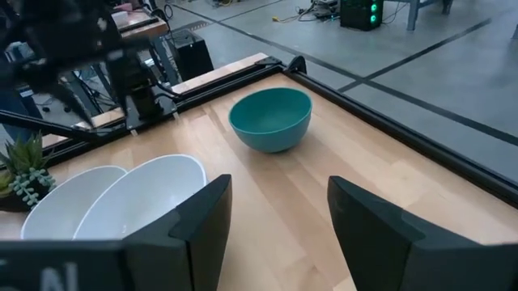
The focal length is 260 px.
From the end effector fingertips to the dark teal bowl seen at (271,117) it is 43.6 centimeters.
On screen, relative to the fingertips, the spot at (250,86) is higher.
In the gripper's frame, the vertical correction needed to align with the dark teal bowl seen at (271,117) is 8.0 centimeters down.
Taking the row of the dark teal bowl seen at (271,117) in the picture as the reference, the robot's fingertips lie below it.
